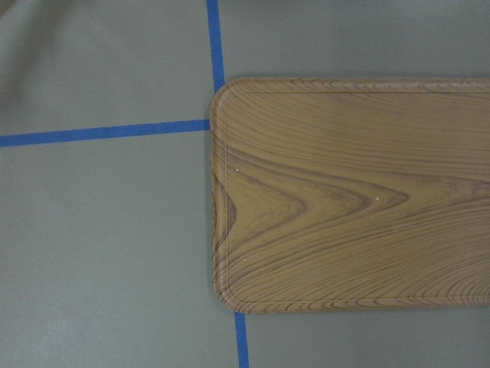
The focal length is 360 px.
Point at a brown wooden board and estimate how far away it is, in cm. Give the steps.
Location: (351, 183)
Endpoints: (350, 80), (350, 308)
Span in pixels = 308 - 80 = 228 px
Real span ≈ 21.1 cm
Distance from the camera = focal length * real span / span in pixels = 360 * 21.1 / 228 = 33.3 cm
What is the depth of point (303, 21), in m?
0.319
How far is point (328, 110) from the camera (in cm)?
31.5
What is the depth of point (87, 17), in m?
0.310
